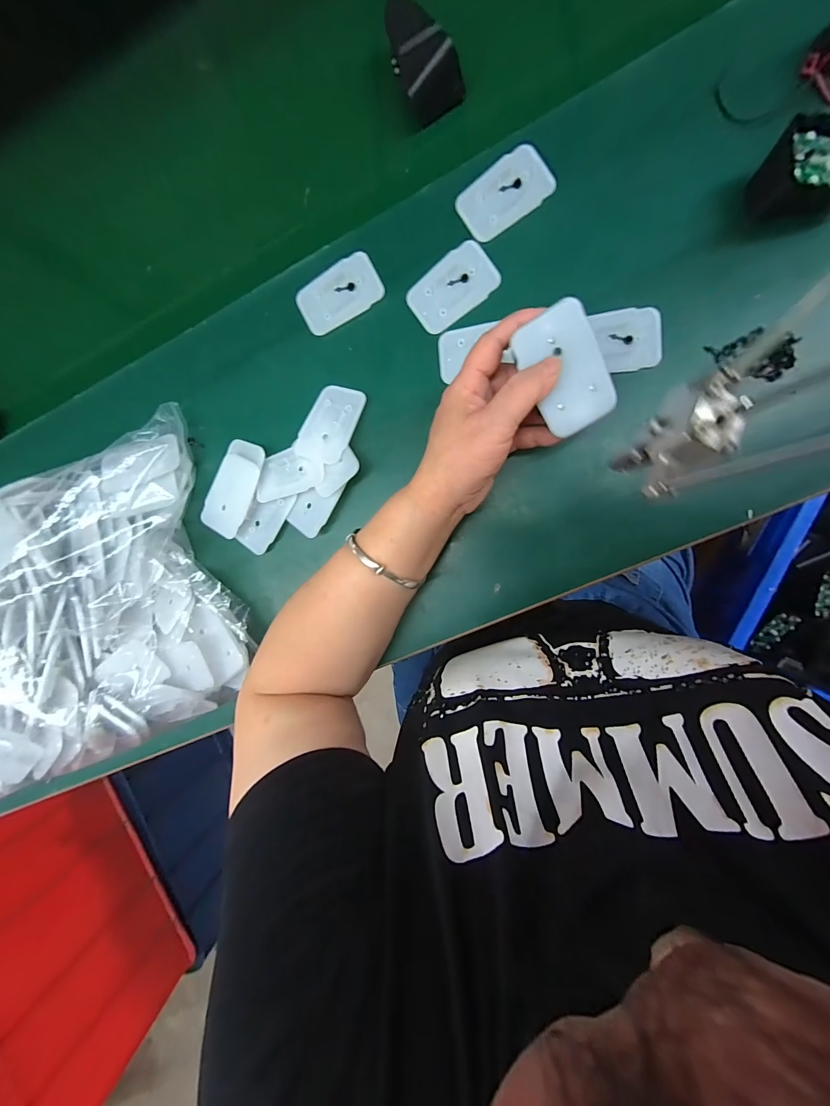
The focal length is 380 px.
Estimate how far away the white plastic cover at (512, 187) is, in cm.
30.1
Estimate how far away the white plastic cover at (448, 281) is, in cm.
30.8
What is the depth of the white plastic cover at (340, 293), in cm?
31.9
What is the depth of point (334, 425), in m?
0.318
